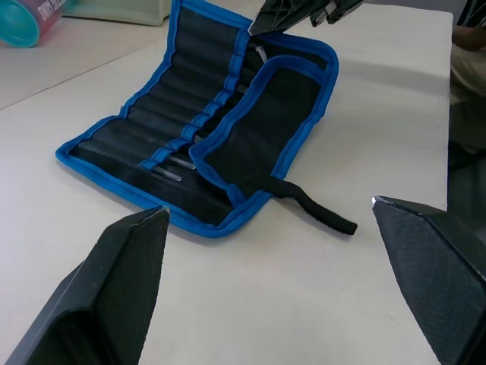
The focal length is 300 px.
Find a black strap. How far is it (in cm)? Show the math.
Location: (281, 188)
Edges: (262, 178), (355, 230)
Apparent size = sqrt((355 - 262)^2 + (230 - 178)^2) = 107 px
True size: about 7.0 cm
Distance = focal length * true size / apparent size = 300 * 7.0 / 107 = 19.6 cm
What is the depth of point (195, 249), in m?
0.168
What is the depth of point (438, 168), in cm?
23.3
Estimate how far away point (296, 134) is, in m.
0.246
